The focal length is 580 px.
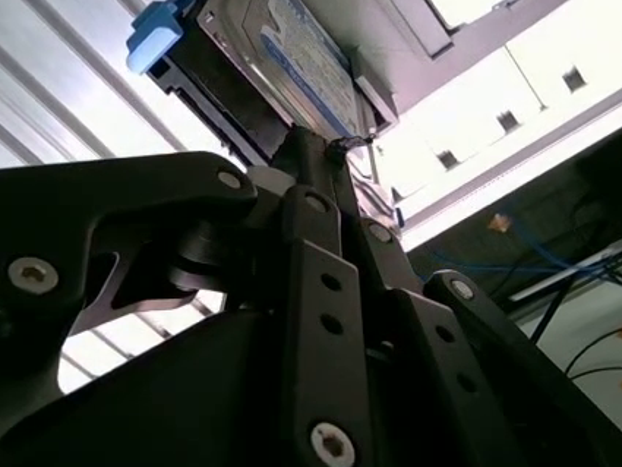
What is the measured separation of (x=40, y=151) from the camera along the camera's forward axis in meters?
0.342

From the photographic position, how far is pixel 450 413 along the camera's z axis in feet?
0.261

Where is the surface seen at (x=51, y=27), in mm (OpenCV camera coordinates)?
(-141, -112, 298)

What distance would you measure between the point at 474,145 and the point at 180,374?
0.992ft

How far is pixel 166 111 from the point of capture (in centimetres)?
32.9

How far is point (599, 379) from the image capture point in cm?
151.6

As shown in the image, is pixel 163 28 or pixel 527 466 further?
pixel 163 28

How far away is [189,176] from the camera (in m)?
0.106

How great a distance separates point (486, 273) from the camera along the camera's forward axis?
57.03 inches

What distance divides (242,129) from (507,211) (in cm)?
127.0

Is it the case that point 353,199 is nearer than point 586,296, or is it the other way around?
point 353,199

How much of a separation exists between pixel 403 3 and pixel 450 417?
0.245 metres

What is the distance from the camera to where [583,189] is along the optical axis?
132.1 centimetres

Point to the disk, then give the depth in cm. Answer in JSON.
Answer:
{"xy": [286, 44], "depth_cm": 20.8}

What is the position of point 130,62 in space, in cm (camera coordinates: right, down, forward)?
(-4.7, -4.5, 14.6)

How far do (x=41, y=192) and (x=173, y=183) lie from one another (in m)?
0.024

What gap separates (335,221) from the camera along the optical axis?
11.9 centimetres

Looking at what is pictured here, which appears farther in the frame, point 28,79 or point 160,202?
point 28,79
